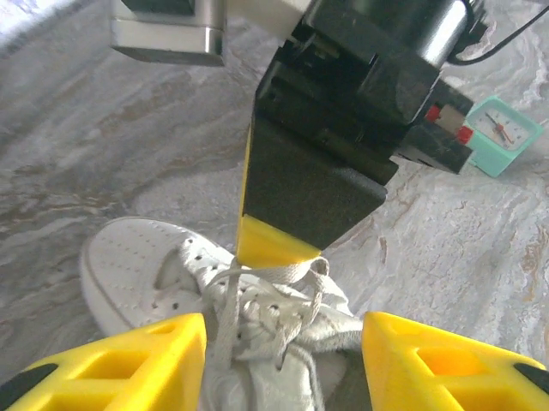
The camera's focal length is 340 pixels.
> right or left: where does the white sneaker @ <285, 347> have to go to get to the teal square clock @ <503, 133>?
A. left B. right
B. right
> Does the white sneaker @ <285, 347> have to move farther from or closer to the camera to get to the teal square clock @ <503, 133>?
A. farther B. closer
A. farther
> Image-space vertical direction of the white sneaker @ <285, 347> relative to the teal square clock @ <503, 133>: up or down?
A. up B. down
B. down
